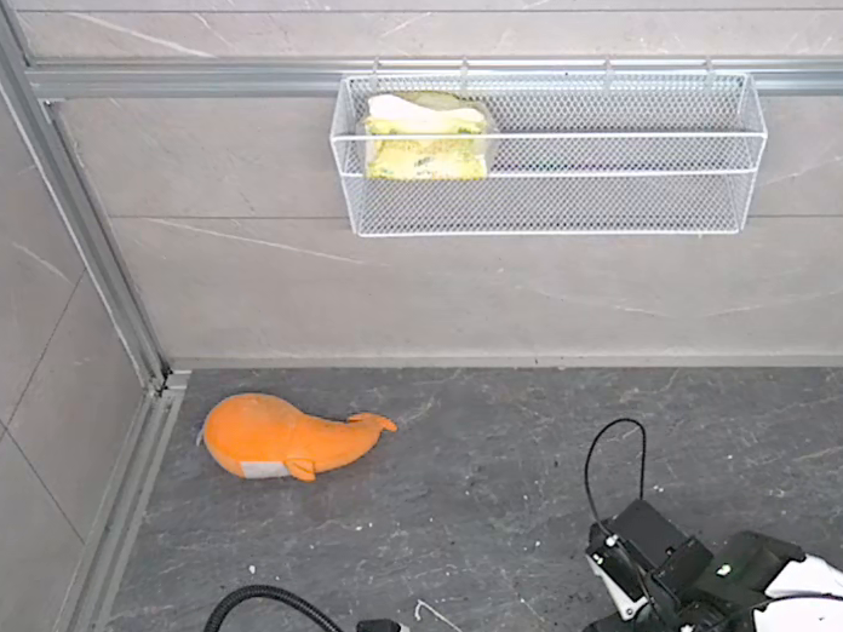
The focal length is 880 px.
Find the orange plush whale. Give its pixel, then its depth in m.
(263, 437), 1.056 m
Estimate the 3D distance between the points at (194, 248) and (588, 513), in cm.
59.5
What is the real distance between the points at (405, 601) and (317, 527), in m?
0.15
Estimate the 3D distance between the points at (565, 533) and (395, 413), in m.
0.30
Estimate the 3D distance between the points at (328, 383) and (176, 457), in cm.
21.9
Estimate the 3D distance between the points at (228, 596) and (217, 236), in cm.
59.0
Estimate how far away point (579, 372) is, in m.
1.23
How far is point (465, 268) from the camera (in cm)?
114.7
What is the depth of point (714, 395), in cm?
119.6
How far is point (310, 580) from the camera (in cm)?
101.7
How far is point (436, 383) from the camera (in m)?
1.21
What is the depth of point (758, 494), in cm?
109.3
